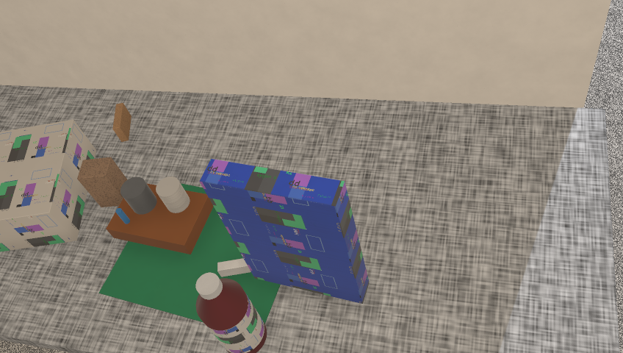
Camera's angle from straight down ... 38 deg
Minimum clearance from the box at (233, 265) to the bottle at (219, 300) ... 67 mm
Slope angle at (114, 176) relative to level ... 90 deg
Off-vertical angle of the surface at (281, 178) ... 90 deg
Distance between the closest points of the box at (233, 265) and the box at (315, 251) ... 4 mm
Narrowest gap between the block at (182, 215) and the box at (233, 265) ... 62 mm
